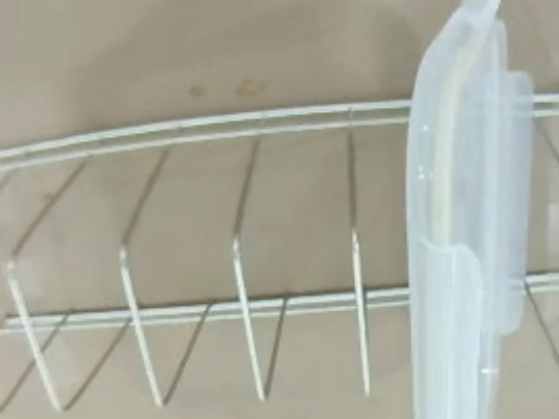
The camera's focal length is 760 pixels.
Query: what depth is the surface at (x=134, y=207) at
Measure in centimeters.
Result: I'd say 35 centimeters.
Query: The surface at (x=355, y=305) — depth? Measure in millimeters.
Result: Approximately 350 millimeters.
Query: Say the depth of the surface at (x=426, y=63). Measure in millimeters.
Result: Around 176 millimeters.
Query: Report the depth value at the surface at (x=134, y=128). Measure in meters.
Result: Its depth is about 0.33 meters.
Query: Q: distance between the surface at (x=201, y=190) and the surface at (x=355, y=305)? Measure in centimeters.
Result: About 9 centimeters, straight-line.
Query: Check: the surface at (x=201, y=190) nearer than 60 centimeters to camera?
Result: yes
